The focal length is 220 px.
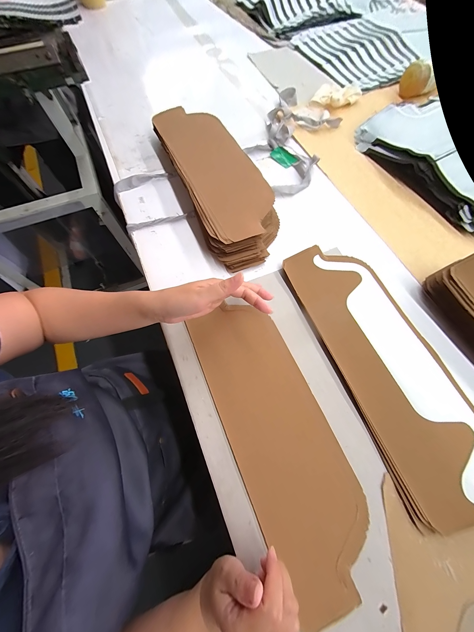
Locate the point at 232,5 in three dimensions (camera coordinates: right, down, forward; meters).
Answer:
(-0.018, -1.216, 0.863)

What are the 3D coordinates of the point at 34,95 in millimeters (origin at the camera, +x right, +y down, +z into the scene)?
(-468, -511, 510)

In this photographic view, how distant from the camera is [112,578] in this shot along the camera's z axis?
0.208 meters

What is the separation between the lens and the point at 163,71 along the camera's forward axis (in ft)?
2.855

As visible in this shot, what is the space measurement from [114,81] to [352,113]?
0.814 metres

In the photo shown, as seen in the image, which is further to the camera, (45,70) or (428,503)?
(45,70)

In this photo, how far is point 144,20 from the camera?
0.813 m

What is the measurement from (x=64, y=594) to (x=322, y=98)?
993 millimetres

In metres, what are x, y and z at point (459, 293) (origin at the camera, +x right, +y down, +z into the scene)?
(0.341, -0.035, 0.338)

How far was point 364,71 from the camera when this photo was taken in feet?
2.140

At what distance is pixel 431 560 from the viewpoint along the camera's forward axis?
24.9 cm

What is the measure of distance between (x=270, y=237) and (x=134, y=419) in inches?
16.29

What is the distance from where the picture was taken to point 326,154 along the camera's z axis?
55.3cm

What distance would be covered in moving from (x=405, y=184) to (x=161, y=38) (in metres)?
1.015

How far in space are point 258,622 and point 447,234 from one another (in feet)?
2.106

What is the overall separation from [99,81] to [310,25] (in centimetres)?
72.8

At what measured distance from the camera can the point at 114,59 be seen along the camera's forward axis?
779 mm

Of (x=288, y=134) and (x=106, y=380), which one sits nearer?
(x=106, y=380)

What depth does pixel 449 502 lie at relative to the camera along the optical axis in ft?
0.875

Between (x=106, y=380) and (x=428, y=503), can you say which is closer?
(x=428, y=503)

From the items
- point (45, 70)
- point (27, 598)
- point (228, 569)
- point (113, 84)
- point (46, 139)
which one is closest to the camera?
point (27, 598)

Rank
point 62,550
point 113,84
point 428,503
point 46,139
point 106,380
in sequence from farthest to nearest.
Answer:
point 113,84
point 46,139
point 106,380
point 428,503
point 62,550

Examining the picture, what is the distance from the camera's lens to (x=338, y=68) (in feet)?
2.238
